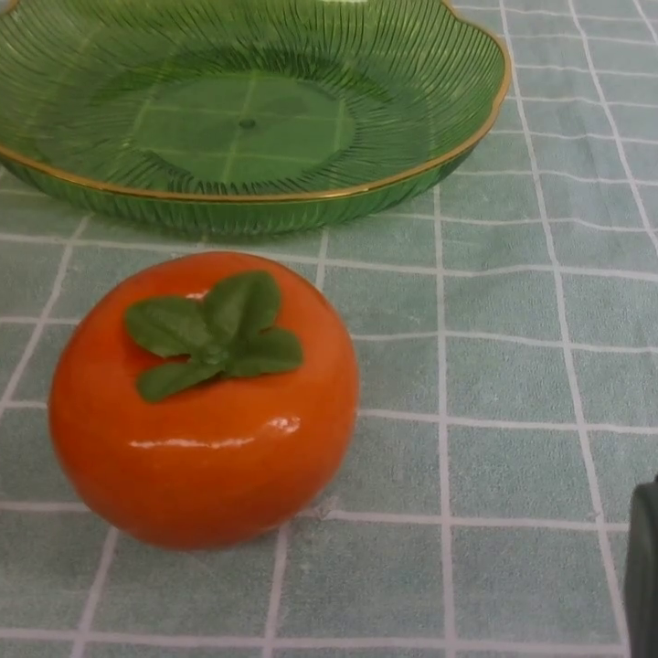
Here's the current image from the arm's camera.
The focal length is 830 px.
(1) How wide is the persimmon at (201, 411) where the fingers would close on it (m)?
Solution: To grasp the persimmon at (201, 411), the gripper must open about 0.084 m.
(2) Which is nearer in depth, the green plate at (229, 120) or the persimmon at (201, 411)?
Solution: In this photo, of the green plate at (229, 120) and the persimmon at (201, 411), the one closer to the camera is the persimmon.
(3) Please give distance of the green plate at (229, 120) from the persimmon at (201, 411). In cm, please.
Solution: The distance of the green plate at (229, 120) from the persimmon at (201, 411) is about 23.7 cm.
